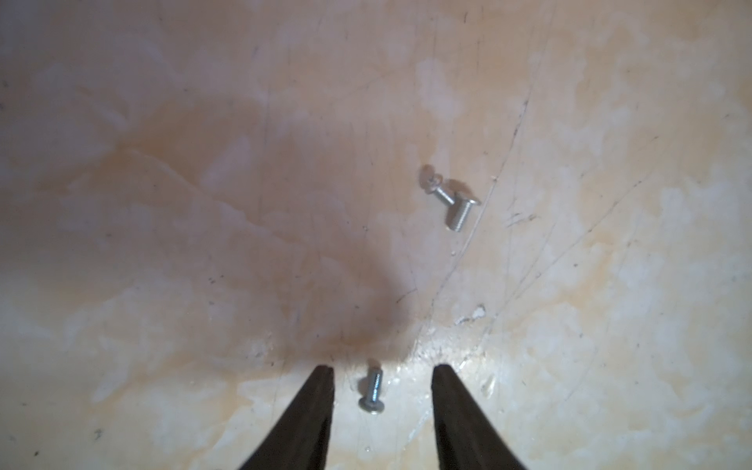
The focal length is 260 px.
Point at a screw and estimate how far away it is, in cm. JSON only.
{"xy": [372, 405], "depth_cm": 12.0}
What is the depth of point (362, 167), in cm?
11.0
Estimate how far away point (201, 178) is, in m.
0.103
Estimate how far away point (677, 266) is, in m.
0.131
